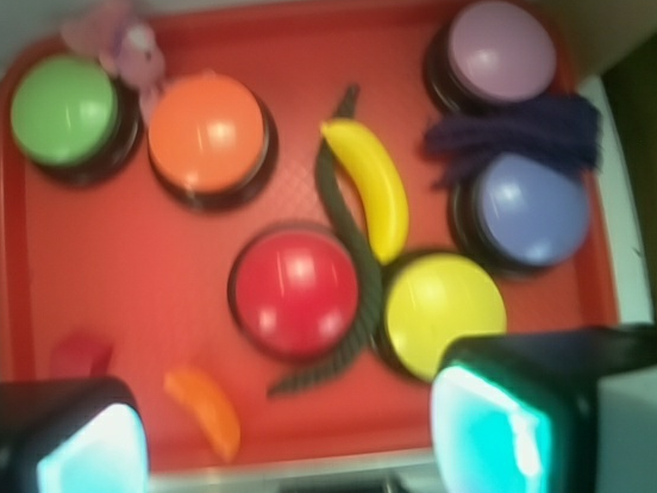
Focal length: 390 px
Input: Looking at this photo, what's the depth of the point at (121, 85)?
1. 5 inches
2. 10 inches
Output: 2.
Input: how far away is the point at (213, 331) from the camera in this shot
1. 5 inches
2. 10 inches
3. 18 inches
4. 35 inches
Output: 2.
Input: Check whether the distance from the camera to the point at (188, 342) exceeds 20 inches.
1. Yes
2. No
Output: 2.
